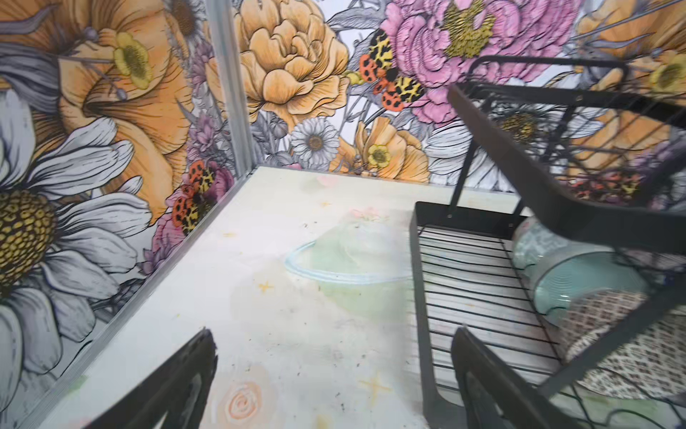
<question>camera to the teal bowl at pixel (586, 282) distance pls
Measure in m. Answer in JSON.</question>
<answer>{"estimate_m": 0.28}</answer>
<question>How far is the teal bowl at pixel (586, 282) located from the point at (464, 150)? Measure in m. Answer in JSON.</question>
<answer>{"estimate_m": 0.36}</answer>
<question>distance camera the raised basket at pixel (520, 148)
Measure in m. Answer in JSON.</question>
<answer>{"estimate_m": 0.14}</answer>
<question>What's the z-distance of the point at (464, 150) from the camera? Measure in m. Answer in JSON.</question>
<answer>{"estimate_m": 0.57}</answer>
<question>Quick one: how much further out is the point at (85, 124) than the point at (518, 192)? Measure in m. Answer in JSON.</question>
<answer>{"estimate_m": 0.16}</answer>
